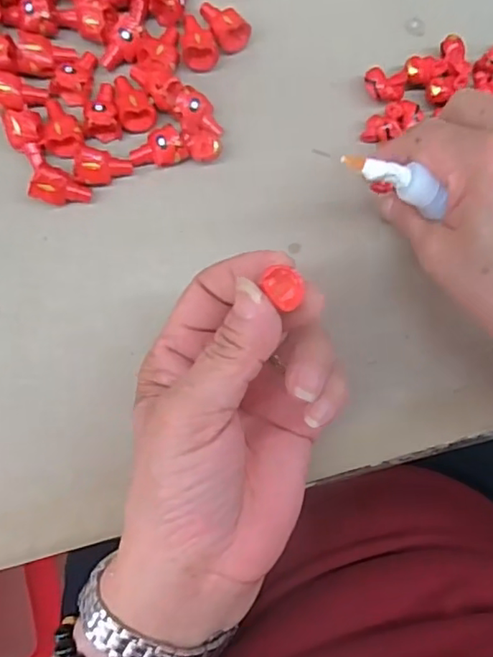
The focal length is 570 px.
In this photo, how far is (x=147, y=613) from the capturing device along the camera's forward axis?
214 mm

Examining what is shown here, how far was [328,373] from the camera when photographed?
0.22m

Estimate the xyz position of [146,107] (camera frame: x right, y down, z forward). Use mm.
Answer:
(-45, -102, 280)

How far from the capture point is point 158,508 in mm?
204

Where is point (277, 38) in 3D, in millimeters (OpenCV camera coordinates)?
(17, -147, 300)

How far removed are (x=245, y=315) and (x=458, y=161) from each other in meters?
0.10

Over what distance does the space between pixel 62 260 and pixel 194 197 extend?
0.07 m

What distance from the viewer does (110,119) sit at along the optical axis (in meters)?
0.28

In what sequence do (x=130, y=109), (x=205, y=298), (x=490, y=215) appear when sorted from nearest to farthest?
(x=490, y=215) → (x=205, y=298) → (x=130, y=109)

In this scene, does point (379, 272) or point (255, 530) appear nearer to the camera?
point (255, 530)

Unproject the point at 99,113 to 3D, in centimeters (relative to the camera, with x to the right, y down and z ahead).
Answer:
(-6.5, -9.8, 27.8)

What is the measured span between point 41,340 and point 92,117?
0.10 m

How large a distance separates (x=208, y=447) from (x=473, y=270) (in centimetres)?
12.4

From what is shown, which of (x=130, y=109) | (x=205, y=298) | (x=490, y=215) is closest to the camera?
(x=490, y=215)

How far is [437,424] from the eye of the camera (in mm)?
290

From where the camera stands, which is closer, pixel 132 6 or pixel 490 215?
pixel 490 215

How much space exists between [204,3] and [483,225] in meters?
0.18

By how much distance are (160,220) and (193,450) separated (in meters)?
0.13

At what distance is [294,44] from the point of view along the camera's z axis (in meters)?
0.30

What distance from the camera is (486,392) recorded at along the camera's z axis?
289 millimetres

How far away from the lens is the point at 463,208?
0.22 meters

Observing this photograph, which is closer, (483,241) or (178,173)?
(483,241)

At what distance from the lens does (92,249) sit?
0.936 feet
